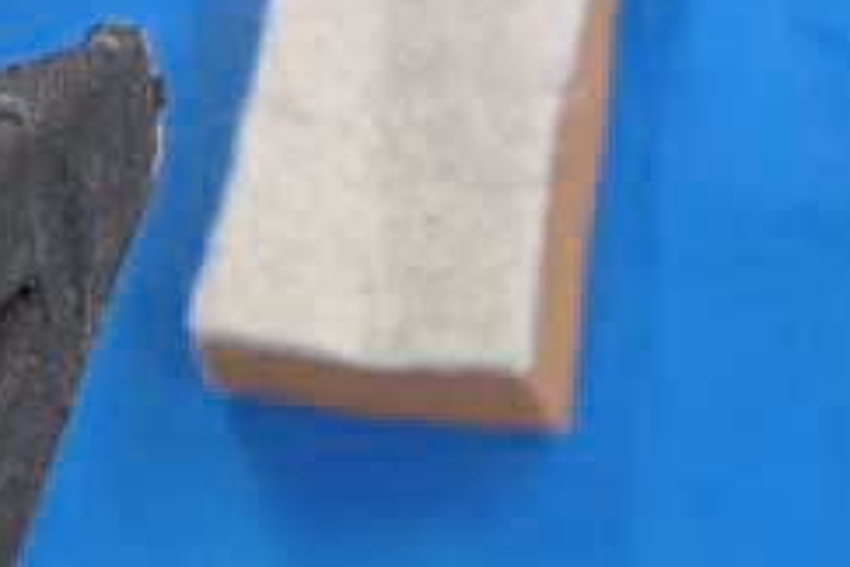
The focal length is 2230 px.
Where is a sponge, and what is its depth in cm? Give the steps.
Position in the image: (418, 92)
Opposite edges: (254, 71), (602, 115)
Size in pixels = √((602 - 254)² + (115 - 71)²) = 351 px
True size ≈ 5.7 cm
Distance from the camera = focal length · true size / size in pixels = 2230 · 5.7 / 351 = 36.2 cm
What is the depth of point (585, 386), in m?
0.357
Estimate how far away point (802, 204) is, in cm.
36.6
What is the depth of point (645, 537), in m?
0.346
